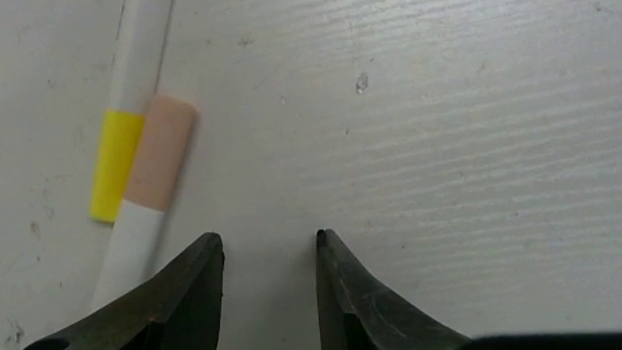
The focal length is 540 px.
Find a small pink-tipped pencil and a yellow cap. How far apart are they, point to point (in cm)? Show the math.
Small pink-tipped pencil: at (159, 155), depth ≈ 15.2 cm
Yellow cap: at (123, 127), depth ≈ 15.0 cm
Offset in the image plane ≈ 1.2 cm
Depth offset = 15.2 - 15.0 = 0.2 cm
Distance = √(offset in the image plane² + depth offset²) = √(1.2² + 0.2²) = 1.2 cm
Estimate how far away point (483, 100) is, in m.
0.145
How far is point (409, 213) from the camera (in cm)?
14.8
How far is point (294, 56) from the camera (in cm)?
14.8
